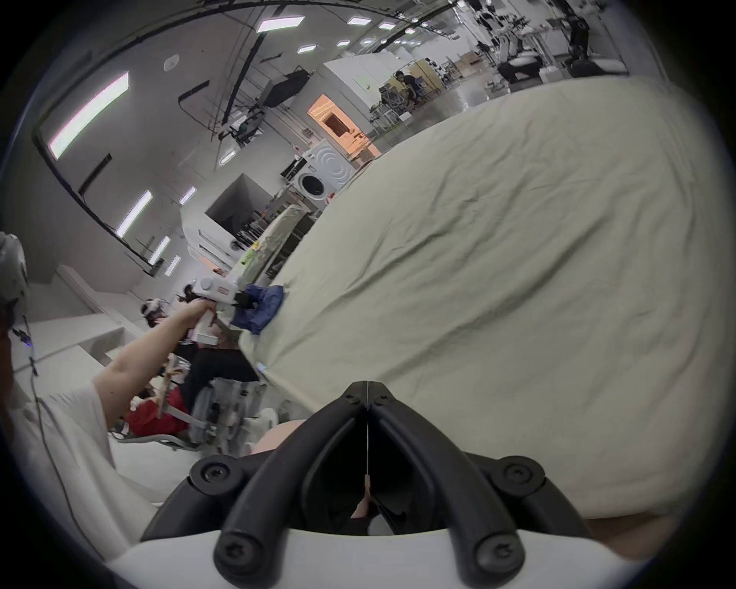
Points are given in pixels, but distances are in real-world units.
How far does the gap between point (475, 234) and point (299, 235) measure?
1895 millimetres

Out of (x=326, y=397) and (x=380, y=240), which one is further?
(x=380, y=240)

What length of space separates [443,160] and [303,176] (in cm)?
264.9

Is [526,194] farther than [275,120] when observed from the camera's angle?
No

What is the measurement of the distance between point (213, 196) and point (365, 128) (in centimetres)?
540.9

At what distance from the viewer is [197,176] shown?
15.776 ft

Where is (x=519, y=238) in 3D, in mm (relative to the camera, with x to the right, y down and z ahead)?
(183, -68, 218)

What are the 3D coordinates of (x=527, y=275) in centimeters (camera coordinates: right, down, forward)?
(16.8, -2.1, 18.9)

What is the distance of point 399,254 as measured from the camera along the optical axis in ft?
1.205

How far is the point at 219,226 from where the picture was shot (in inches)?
211.32

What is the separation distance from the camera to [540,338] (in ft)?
0.492

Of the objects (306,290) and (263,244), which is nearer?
(306,290)

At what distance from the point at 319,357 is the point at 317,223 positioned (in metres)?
0.820

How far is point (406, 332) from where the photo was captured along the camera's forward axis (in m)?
0.263

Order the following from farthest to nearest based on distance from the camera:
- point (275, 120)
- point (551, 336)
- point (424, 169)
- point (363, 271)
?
point (275, 120) → point (424, 169) → point (363, 271) → point (551, 336)

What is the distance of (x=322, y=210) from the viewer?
3087mm

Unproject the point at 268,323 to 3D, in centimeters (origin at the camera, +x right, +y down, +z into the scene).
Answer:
(-29.9, 8.6, 61.0)

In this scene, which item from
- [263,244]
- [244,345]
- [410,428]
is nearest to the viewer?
[410,428]

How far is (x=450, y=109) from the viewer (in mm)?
2776

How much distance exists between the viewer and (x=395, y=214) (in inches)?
18.60

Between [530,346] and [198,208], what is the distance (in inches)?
298.26

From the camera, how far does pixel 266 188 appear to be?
20.438ft

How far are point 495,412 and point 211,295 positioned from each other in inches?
26.34
